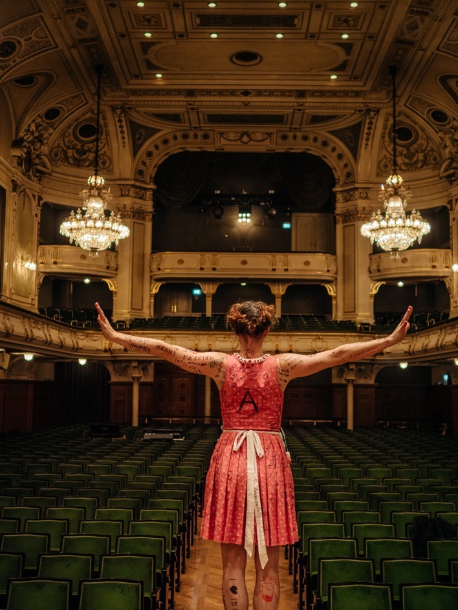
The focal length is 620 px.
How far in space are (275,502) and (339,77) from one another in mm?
21236

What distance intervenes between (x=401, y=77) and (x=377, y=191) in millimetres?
5548

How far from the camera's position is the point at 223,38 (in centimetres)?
1924

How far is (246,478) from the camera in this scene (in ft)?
9.16

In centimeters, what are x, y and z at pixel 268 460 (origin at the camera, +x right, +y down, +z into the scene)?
(18, 72, 283)

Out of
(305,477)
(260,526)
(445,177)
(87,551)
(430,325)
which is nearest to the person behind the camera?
(260,526)

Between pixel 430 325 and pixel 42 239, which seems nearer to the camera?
pixel 430 325

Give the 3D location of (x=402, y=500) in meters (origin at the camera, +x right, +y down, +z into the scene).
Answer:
(2.44, 2.74, 8.59)

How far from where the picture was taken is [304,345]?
22.8 m

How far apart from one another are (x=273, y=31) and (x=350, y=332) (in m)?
10.7

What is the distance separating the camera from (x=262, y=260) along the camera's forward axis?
26.5 metres

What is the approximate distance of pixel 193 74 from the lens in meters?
21.8

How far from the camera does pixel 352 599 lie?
422 cm

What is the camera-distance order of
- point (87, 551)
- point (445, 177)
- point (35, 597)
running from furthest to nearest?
point (445, 177) → point (87, 551) → point (35, 597)

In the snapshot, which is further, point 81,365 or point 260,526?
point 81,365

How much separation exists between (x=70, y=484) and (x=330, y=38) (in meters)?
15.6

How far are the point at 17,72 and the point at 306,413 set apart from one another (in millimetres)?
16454

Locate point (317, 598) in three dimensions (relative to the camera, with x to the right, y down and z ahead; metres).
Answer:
(0.71, 2.36, 4.92)

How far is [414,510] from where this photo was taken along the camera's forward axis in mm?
7770

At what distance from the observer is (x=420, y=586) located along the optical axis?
14.1 feet

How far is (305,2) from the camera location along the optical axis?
17.3m

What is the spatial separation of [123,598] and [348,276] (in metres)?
22.8

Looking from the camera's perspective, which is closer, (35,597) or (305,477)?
(35,597)
